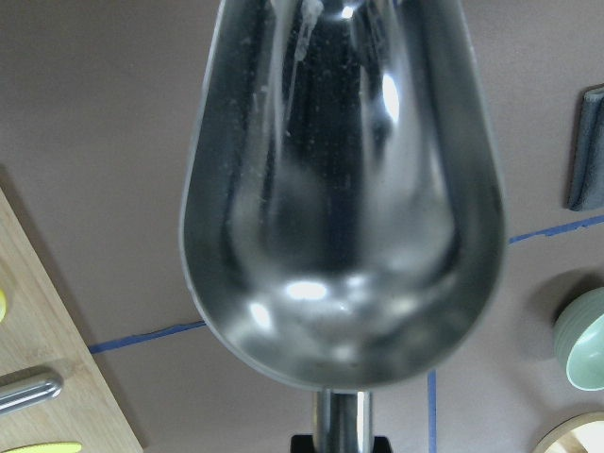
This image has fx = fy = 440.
what is distance between point (x=110, y=74) and the trough at (x=345, y=188)
Report lengths in mm. A rough figure will do. Leave out the unit.
=> 244
From this vantage point, how far off is point (x=110, y=74)? Report lengths in mm. A rough figure will do. Leave out the unit.
=> 304
Which one is closer to the lens, point (x=367, y=380) or point (x=390, y=123), in this image?
=> point (x=367, y=380)
Which is closer to the camera if you compare point (x=199, y=202) and point (x=0, y=228)?
=> point (x=199, y=202)
i need the depth for the trough at (x=345, y=188)
Report lengths in mm. A rough figure will do. Leave out the unit.
=> 134
How far does the camera sit from point (x=138, y=195)? Report lengths in mm. A rough figure will do. Leave out the unit.
=> 348
Estimate the real-world distance between point (x=138, y=195) and point (x=390, y=123). Report lengths in mm. A rough figure will do. Leave out the unit.
=> 262
Tell me how far into the scene point (x=147, y=253) sits, measured from the camera. Report lengths in mm. A rough figure will do. Leave out the unit.
=> 372
